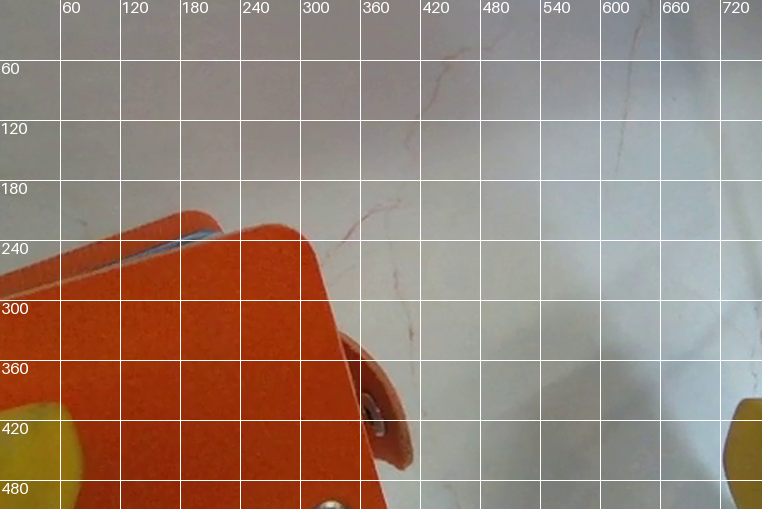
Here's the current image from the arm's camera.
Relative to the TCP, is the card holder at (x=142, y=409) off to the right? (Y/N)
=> N
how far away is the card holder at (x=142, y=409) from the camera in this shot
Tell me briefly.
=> About 0.10 m.
